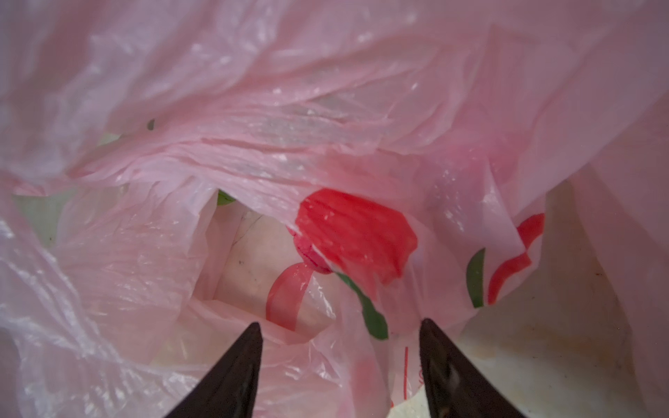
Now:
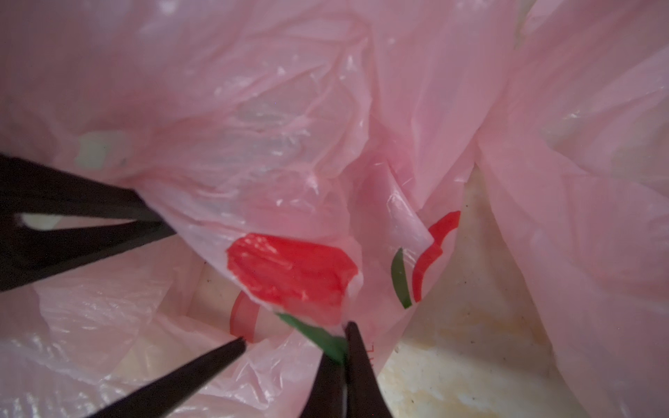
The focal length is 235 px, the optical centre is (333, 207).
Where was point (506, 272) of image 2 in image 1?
[578, 291]
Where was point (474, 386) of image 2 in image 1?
[531, 399]
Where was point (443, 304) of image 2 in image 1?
[506, 316]
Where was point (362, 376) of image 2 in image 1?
on the gripper
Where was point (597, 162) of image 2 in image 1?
out of view
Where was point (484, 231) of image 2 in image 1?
[560, 247]
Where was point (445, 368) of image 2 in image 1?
[503, 379]
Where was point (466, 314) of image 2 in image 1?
[530, 329]
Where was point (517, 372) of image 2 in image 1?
[577, 390]
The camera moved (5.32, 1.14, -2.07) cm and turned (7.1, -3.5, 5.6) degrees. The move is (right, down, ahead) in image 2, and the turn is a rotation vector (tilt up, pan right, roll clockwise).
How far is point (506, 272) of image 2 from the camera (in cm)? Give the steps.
Same point in image 1: (578, 291)
Lens distortion: small
With the camera's turn undone = (578, 291) rotated by (-7.1, 3.5, -5.6) degrees = (634, 304)
Shift in x = 634 - 506 = 128 px
Pixels from centre = 634 - 333 = 301 px
Depth = (focal length * move right - pixels from centre * move ahead) / shift = (235 * 5.32 - 301 * (-2.07)) / 128 = (1250.2 - (-623.07)) / 128 = 1873.27 / 128 = 14.6 cm
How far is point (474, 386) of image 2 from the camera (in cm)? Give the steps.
Same point in image 1: (531, 399)
Lens distortion: small, but non-square pixels can throw off triangulation
Depth ~ 13.9 cm
